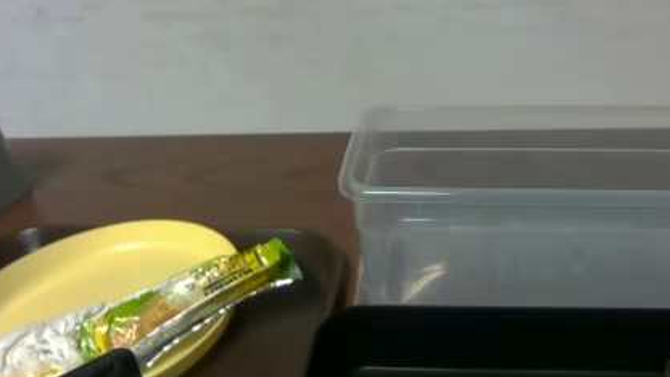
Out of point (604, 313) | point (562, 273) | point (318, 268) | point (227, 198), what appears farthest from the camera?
point (227, 198)

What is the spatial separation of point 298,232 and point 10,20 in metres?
0.442

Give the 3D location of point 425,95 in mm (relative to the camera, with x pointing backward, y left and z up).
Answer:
(-594, -106, 106)

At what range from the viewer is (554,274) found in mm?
319

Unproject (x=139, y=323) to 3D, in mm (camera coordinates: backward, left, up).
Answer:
(-319, 114, -80)

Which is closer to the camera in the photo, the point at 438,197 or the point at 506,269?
the point at 438,197

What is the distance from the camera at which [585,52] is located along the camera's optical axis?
0.542 m

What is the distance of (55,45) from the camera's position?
25.02 inches

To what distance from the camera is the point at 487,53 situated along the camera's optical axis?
1.842 ft

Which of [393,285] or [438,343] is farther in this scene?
[393,285]

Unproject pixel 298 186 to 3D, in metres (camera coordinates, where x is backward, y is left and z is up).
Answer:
(-0.524, 0.034, 0.002)

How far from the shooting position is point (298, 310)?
35.8 centimetres

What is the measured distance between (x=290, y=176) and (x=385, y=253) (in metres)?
0.237

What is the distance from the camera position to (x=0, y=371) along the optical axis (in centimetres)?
32.0

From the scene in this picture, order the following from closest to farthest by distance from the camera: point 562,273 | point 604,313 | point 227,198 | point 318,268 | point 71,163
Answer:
point 604,313
point 562,273
point 318,268
point 227,198
point 71,163

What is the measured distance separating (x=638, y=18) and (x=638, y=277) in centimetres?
33.8

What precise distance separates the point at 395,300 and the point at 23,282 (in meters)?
0.268

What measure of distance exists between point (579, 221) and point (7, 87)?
66.8 cm

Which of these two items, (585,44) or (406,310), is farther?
(585,44)

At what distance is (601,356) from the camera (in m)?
0.281

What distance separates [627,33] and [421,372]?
44.1 cm

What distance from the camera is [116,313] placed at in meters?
0.327

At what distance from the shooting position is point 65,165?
617 millimetres
